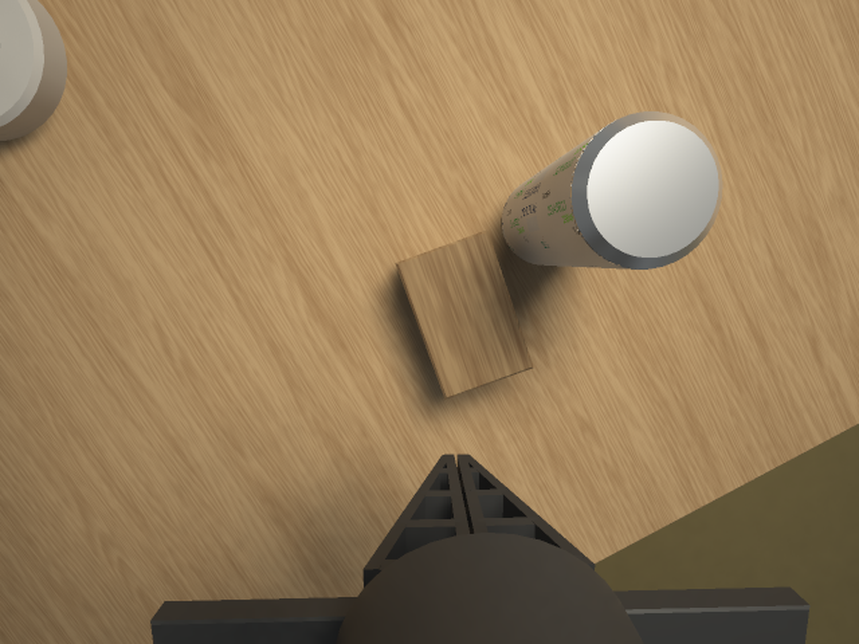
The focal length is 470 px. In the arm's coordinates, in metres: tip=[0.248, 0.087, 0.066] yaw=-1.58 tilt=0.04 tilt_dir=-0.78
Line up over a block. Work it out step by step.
Block: at (465, 314)
Where the gripper would land: (436, 376)
Gap right in the picture ≈ 0.014 m
Gap up in the picture ≈ 0.045 m
Picture right, in the arm's axes = (cos(yaw), sin(yaw)) = (cos(-1.58), sin(-1.58)) = (-0.009, -1.000)
Picture up, in the arm's axes = (-sin(yaw), cos(yaw)) = (1.000, -0.009)
Move = gap right * picture right + gap up * picture up = 0.014 * (-0.009, -1.000) + 0.045 * (1.000, -0.009) = (0.045, -0.014) m
Target = tip + move = (0.248, 0.087) + (0.045, -0.014) = (0.293, 0.073) m
Distance to move = sqrt(0.045^2 + (-0.014)^2) = 0.047 m
Lined up to begin with (within 0.02 m)? 0.047 >= 0.02, so no
